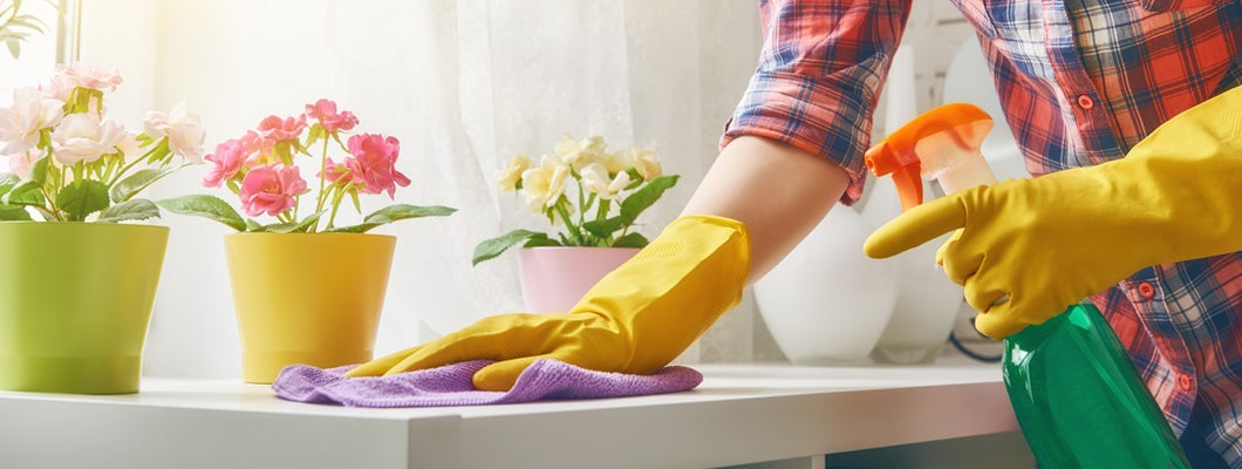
Does the yellow flower pot seen at [307, 298] stretch wider than 0.2 m?
A. No B. Yes
A. No
How long is the pink flower pot seen at [564, 273] please?
A. 0.07 m B. 0.05 m C. 0.11 m D. 0.17 m
C. 0.11 m
Say the depth of the yellow flower pot seen at [307, 298].
A. 0.87 m B. 2.16 m C. 0.56 m D. 1.37 m
D. 1.37 m
